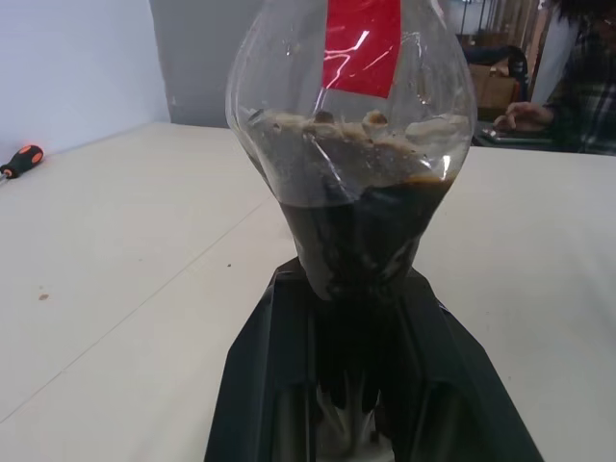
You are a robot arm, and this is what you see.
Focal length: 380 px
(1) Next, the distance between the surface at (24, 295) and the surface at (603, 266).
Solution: 17.1 inches
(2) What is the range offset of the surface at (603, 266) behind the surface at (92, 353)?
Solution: 2.6 inches
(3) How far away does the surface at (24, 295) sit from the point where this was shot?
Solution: 10.8 inches
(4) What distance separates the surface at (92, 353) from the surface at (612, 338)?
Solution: 12.1 inches
